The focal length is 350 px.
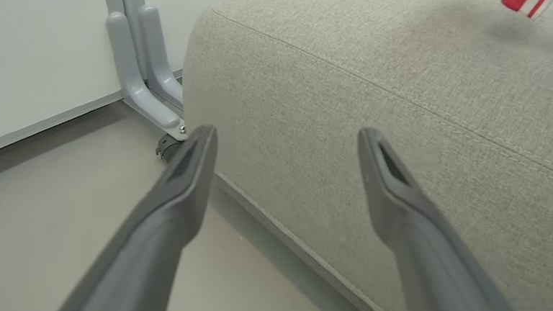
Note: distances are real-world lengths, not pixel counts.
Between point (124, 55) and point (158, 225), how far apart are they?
69.1 centimetres

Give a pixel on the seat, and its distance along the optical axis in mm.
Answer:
(464, 109), 266 mm

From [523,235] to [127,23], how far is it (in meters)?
0.679

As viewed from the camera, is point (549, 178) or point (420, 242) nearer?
point (420, 242)

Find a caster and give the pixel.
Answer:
(168, 147)

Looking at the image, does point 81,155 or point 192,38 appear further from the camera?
point 81,155

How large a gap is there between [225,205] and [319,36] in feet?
1.182

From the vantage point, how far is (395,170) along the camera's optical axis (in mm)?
90

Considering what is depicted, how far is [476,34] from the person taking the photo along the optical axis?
321mm

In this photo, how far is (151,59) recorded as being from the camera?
71.9 centimetres

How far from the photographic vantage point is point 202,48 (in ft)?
1.412

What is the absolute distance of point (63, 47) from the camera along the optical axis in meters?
0.591

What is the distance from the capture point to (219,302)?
1.604 ft

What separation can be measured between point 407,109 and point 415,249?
0.757 feet

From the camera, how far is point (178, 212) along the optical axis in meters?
0.080

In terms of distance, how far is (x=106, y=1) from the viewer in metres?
0.606

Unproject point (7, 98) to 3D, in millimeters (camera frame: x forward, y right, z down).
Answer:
(566, -447, -93)

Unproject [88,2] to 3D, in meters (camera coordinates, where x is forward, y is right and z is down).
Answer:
(0.584, -0.329, -0.267)
